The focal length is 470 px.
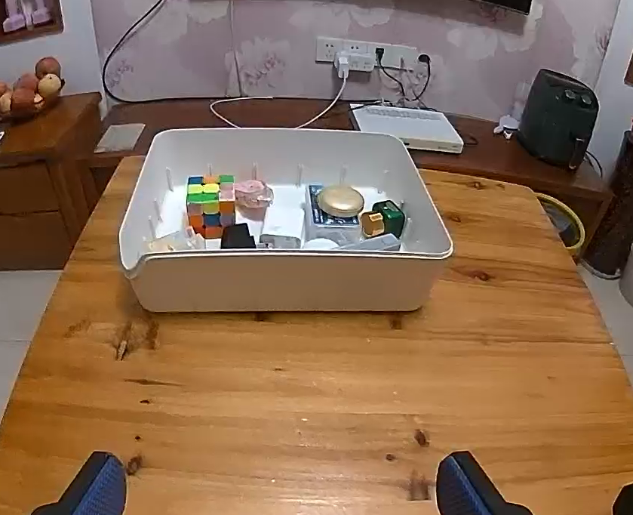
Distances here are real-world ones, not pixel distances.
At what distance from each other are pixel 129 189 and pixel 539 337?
0.542 meters

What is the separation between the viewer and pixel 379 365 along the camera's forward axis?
0.413 metres

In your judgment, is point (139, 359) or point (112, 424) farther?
point (139, 359)

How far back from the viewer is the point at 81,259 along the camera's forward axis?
1.582 ft

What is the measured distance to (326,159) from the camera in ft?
1.944

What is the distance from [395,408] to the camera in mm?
380

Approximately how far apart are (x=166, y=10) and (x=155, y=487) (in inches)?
56.24

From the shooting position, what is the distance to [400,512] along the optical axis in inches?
12.24

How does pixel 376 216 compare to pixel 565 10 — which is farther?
pixel 565 10

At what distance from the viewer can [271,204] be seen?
539 mm

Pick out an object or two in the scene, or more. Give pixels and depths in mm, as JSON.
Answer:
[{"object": "gold round tin", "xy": [338, 200], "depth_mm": 515}, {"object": "white bin", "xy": [284, 283], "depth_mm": 412}, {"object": "side cabinet", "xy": [12, 192], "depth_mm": 1116}, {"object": "green box", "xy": [389, 217], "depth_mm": 522}, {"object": "low wooden TV cabinet", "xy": [487, 155], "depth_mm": 1382}, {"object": "wooden table", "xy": [314, 404], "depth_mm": 376}]

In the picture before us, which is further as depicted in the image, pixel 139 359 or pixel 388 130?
pixel 388 130

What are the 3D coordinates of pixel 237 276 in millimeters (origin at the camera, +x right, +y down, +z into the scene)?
(-69, 16, 401)

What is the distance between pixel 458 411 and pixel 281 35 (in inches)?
52.85

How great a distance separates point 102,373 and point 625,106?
185.8 cm

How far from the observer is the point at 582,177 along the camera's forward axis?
1405mm

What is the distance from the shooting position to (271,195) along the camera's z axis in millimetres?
549

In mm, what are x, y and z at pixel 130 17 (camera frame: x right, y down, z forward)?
(-571, -807, 1284)
